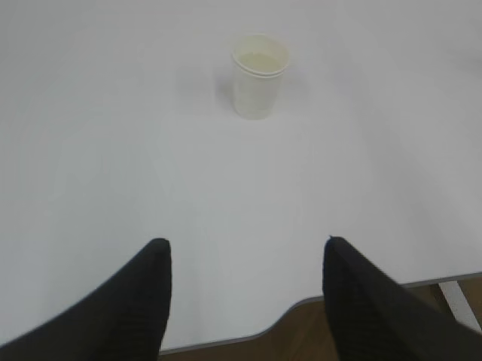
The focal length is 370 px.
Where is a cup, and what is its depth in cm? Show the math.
Position in the image: (260, 58)
Edge pixels: (260, 34), (260, 118)
Size in pixels = 118 - 34 = 84 px
Real size ≈ 10.1 cm
Distance = focal length * real size / size in pixels = 370 * 10.1 / 84 = 44.5 cm
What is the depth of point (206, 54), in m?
0.550
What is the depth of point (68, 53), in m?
0.522
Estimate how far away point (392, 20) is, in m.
0.646
